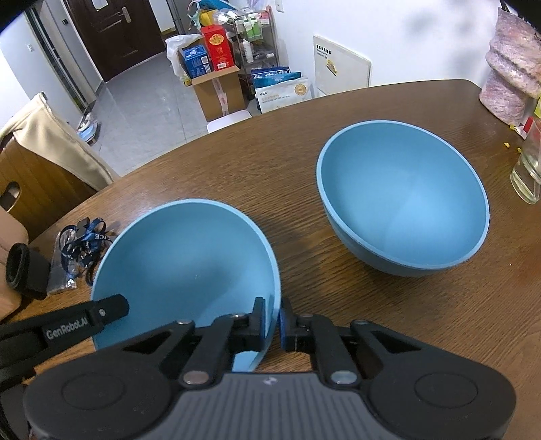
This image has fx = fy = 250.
Tell me if the table near x=304, y=162 is nearer to the camera than 50 centimetres. (Y/N)
Y
In the actual world, the spot at pixel x=474, y=160 is how far from the table near x=304, y=162 in cm? Round it.
25
In terms of distance to the camera, which is greater: the spot at pixel x=474, y=160 or the spot at pixel x=234, y=105?
spot at pixel x=234, y=105
When you look at this photo, can you tell me which of the two, the spot at pixel x=241, y=129 or the spot at pixel x=174, y=280, is positioned farther away from the camera that took it?
spot at pixel x=241, y=129
